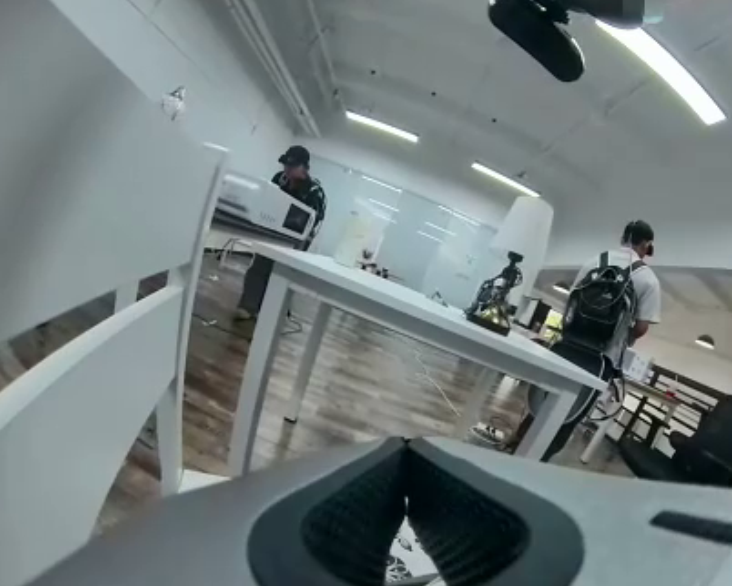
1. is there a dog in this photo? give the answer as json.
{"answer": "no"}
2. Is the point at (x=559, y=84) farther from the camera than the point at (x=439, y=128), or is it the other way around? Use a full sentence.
Comparing the point at (x=439, y=128) and the point at (x=559, y=84), the more distant object is the point at (x=439, y=128).
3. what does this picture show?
a tilted gripper-camera view of a bright indoor space with white furniture, a table lamp and two people standing around.
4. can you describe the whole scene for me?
it's a tilted view of a bright room with wood-look flooring, white furniture and long ceiling lights. a lamp with a white shade stands on a white table, with one person in dark clothes and a cap to the left and another wearing a black backpack to the right. dark gripper fingers stick into view at the bottom.
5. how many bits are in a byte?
eight bits
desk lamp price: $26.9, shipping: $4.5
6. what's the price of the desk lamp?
$26.9
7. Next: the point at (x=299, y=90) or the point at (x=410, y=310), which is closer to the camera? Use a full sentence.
Comparing the point at (x=299, y=90) with the point at (x=410, y=310), the nearer to the camera is the point at (x=410, y=310).
